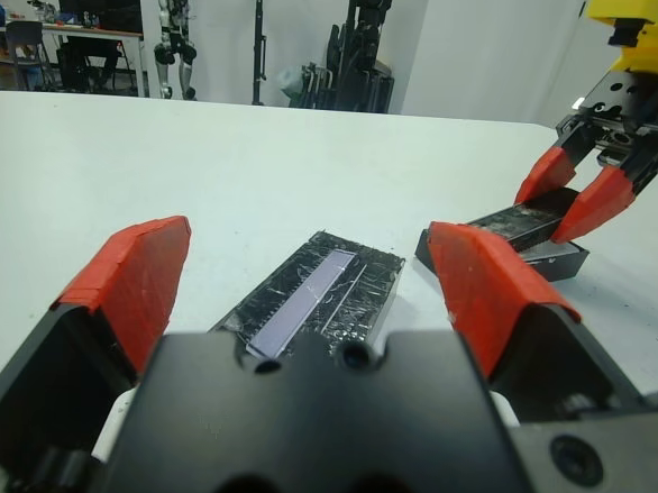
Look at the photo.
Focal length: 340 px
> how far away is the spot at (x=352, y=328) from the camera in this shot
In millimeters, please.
135 mm
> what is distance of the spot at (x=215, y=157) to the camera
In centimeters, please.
34.6 cm
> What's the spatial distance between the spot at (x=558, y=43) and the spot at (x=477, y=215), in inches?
120.0 in
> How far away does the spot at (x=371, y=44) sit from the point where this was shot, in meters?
1.629 m
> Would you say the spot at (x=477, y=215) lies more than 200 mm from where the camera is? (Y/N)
Y
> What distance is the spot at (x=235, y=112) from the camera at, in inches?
20.6 in
